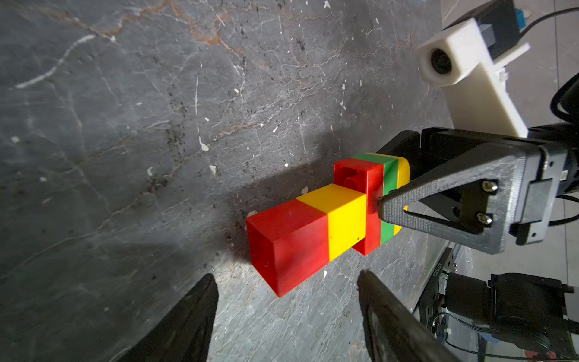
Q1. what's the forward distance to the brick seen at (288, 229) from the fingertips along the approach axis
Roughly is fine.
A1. About 0.02 metres

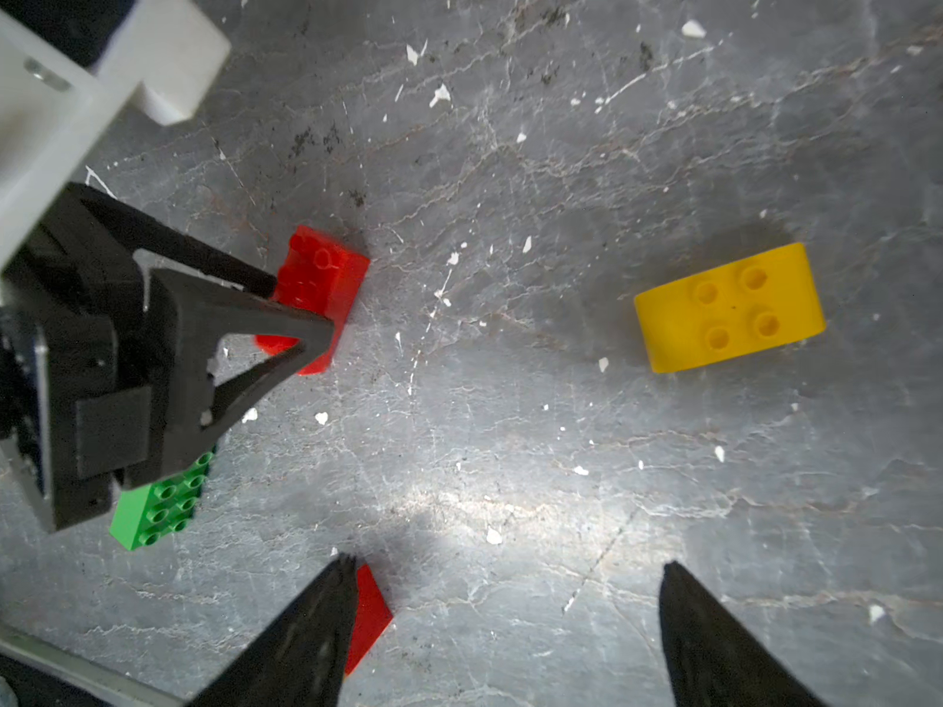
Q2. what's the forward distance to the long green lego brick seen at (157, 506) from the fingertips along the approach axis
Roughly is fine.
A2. About 0.10 metres

